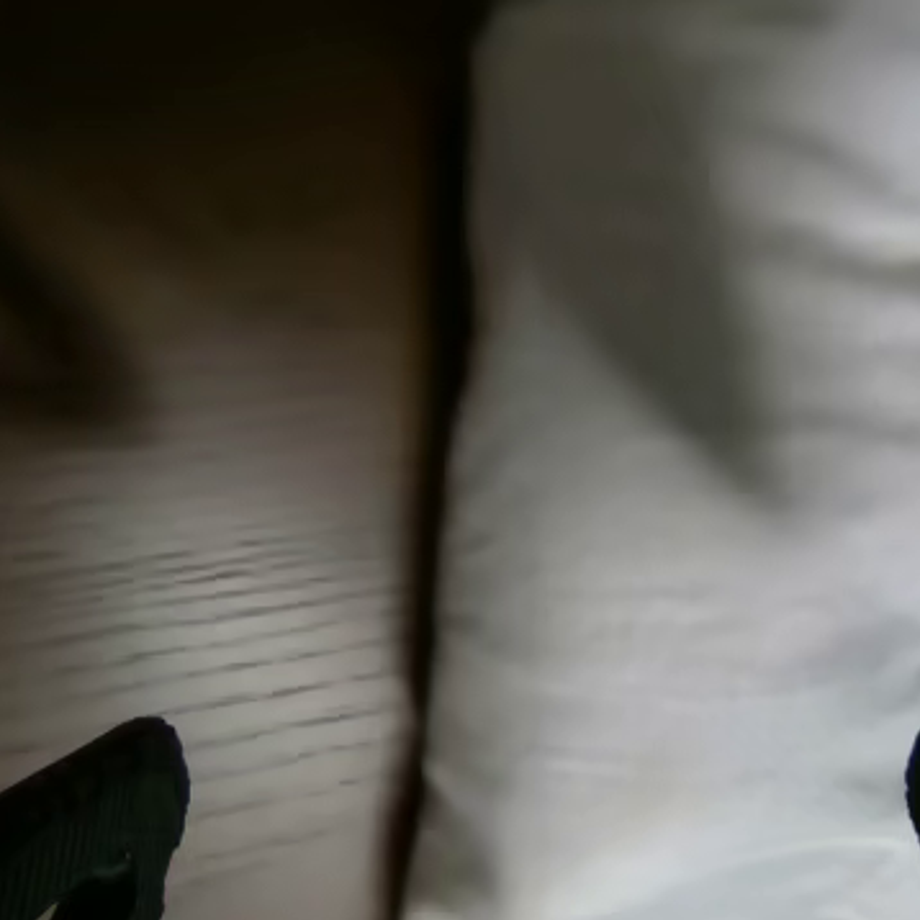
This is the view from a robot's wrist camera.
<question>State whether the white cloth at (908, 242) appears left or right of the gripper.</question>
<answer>right</answer>
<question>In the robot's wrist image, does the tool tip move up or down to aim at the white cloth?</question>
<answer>up</answer>
